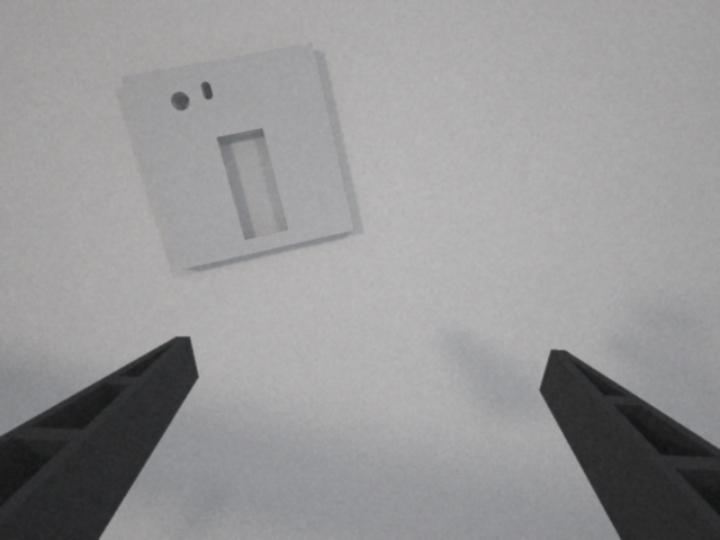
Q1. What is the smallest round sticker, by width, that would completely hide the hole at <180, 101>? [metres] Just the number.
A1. 0.01

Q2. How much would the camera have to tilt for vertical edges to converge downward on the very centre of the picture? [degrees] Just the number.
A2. 10

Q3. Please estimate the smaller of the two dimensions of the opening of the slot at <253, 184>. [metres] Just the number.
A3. 0.03

